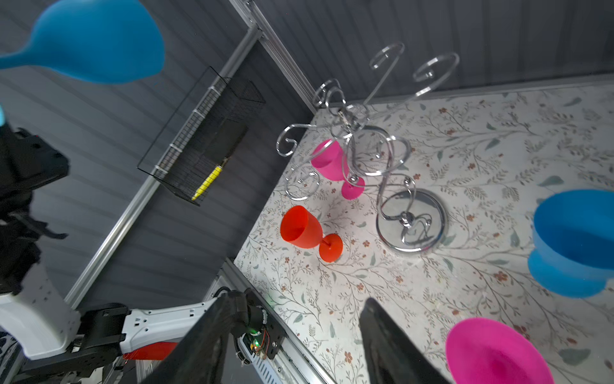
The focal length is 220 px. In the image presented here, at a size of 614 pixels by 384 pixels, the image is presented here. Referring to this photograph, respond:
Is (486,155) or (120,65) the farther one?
(486,155)

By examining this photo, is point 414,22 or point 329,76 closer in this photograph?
point 414,22

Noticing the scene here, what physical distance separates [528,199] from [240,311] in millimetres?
638

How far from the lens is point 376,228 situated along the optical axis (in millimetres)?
519

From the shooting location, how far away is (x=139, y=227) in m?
0.662

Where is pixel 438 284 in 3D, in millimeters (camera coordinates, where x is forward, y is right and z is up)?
(411, 270, -172)

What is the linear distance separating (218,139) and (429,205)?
598 millimetres

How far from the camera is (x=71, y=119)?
20.79 inches

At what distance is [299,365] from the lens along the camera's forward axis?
19.72 inches

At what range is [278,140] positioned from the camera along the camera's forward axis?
86.4 cm

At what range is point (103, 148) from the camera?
57.5cm

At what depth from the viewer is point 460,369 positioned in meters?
0.250

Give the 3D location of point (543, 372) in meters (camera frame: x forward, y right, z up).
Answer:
(0.207, 0.237, -0.165)

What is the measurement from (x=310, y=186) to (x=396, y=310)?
1.414 ft

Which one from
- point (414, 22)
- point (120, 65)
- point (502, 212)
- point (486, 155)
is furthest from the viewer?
point (414, 22)

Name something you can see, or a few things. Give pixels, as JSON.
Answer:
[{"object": "black wire basket", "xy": [205, 139]}]

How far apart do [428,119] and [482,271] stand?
1.240ft

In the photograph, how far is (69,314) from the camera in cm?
38.8
